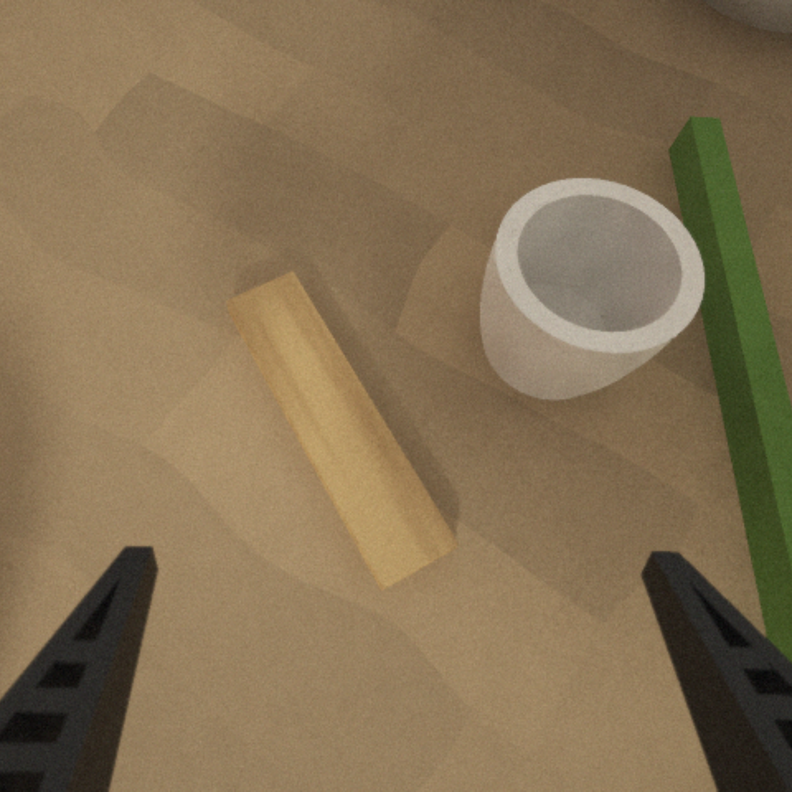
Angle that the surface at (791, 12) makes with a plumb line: 38°
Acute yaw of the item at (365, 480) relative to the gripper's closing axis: 61°
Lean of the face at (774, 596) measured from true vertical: 0°
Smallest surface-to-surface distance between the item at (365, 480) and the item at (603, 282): 33mm
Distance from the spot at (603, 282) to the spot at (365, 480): 82mm
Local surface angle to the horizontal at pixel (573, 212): 89°
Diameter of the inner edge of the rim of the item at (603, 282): 36mm
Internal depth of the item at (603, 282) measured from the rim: 32mm
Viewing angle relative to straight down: 24°
